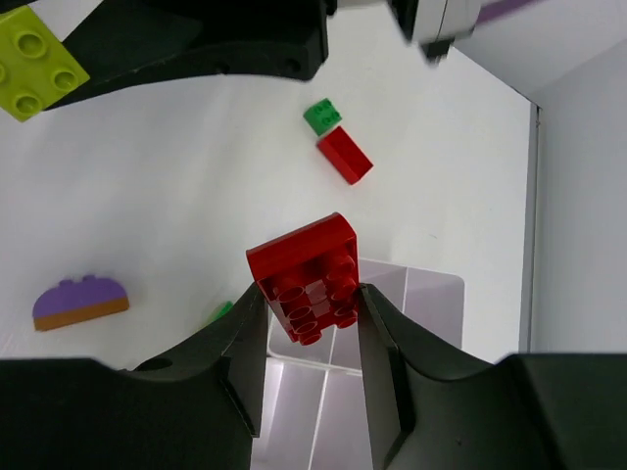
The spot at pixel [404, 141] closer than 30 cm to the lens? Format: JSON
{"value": false}
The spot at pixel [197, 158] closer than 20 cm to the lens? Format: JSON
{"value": false}
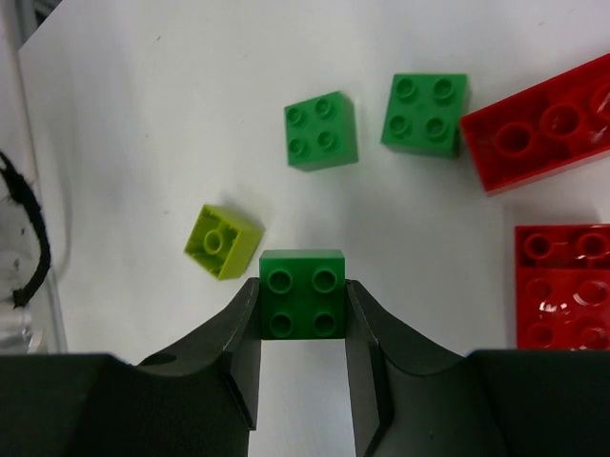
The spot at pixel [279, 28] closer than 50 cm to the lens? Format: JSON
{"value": true}
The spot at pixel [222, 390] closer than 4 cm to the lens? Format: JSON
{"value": false}
